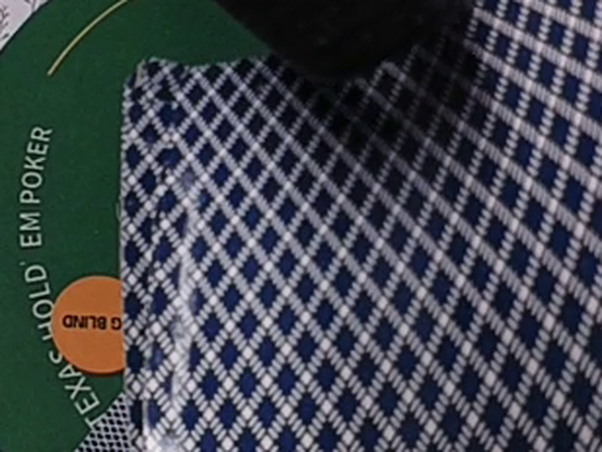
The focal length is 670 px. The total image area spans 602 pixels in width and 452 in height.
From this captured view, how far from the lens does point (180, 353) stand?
63mm

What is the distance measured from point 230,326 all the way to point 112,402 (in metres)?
0.25

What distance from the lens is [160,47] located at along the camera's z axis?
15.35 inches

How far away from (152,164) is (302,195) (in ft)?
0.06

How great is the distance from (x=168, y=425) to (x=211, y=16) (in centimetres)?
38.8

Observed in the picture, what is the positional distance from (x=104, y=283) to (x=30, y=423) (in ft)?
0.25

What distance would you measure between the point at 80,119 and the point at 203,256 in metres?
0.31

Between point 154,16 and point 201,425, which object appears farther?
point 154,16

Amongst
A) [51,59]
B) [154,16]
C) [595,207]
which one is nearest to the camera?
[595,207]

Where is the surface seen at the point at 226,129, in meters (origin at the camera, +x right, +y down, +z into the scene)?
(-0.008, -0.010, 0.069)

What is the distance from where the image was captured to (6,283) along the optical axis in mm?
301

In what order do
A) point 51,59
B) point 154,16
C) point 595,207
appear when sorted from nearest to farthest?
point 595,207 < point 51,59 < point 154,16

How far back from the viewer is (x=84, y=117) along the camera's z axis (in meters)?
0.35

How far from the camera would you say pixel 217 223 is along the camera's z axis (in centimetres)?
6.6

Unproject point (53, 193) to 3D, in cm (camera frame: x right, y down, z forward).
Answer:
(-12.8, -1.6, 32.8)

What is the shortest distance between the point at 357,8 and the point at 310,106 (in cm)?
1.6

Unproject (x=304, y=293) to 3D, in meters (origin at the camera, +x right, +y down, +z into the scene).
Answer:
(0.000, 0.006, 0.060)

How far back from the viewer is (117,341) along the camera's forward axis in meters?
0.30

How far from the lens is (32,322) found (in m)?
0.30

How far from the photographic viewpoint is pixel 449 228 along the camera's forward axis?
5.5 centimetres

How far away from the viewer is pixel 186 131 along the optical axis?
0.07 metres

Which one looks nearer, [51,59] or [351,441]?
[351,441]

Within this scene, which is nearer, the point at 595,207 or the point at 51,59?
the point at 595,207
